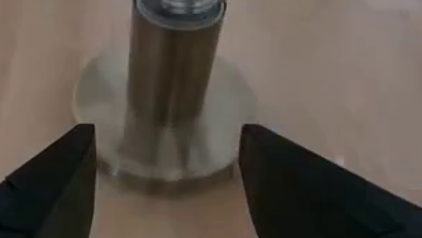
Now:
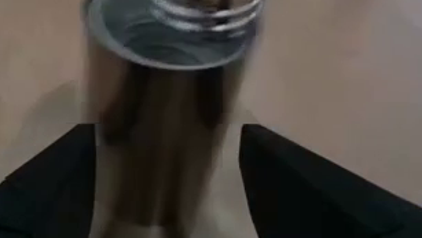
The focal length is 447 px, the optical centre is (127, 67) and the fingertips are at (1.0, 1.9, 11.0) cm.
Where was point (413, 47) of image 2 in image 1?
[359, 14]
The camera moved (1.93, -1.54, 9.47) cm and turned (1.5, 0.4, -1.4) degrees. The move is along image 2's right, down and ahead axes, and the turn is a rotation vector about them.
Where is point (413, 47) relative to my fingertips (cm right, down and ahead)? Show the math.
Same point in image 1: (359, 14)
Lens distortion: small
Corrected for the turn = (359, 14) rotated by (-1.5, -0.4, 1.4) degrees = (356, 32)
Disparity in x = 356 - 413 = -57 px
Pixels from centre = 356 - 127 = 229 px
Depth = (focal length * move right - pixels from centre * move ahead) / disparity = (447 * 1.93 - 229 * 9.47) / (-57) = (862.71 - 2168.63) / (-57) = -1305.92 / (-57) = 22.9 cm
Right of the camera ≈ 14.8 cm
Down from the camera ≈ -1.0 cm
From the fingertips = (right, down, depth) - fingertips = (14.8, -1.0, 22.9) - (1.0, 1.9, 11.0) = (13.8, -2.9, 11.9) cm
Between the fingers? no
